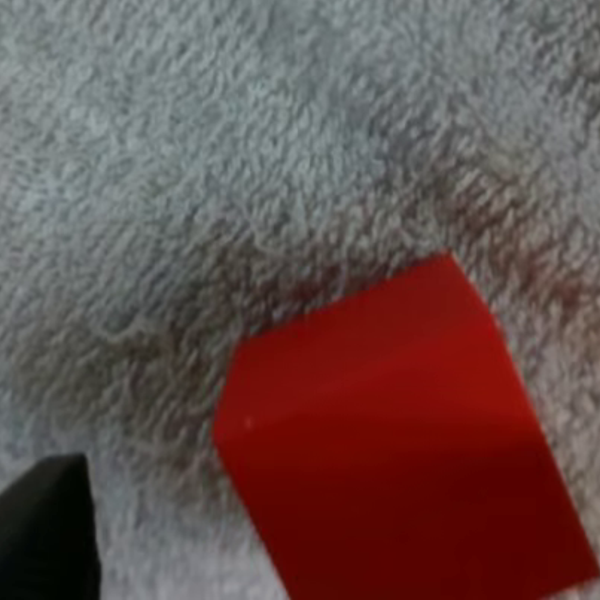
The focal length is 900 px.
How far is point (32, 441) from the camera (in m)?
0.147
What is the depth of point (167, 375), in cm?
14.4
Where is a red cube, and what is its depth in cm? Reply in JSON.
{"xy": [384, 454], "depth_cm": 10.7}
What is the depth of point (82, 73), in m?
0.130
